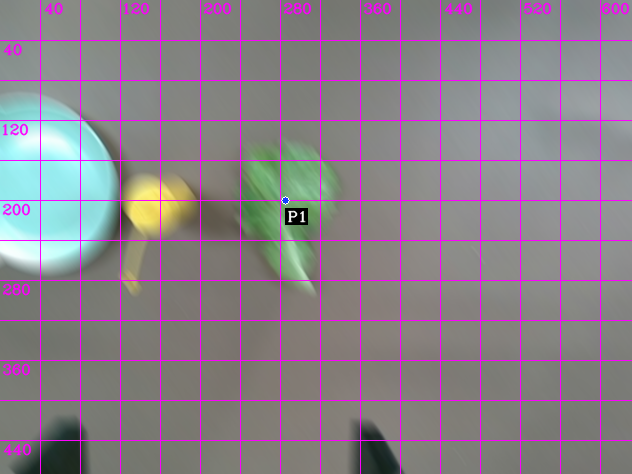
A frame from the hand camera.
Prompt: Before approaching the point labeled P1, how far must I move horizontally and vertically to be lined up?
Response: right: 5.1cm, up: 9.5cm

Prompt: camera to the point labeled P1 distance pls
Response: 54.8cm

